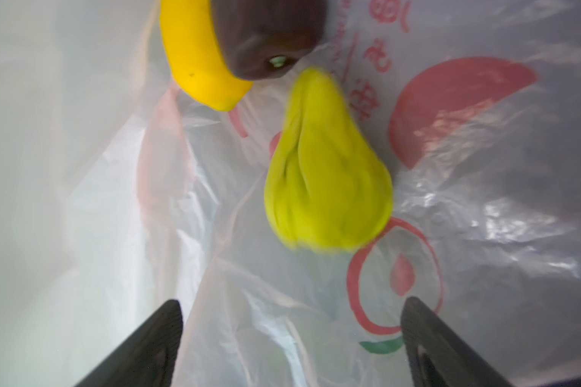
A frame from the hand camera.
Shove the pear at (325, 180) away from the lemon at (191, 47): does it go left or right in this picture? Right.
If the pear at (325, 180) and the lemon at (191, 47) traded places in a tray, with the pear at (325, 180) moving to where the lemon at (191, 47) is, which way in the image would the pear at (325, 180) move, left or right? Left.
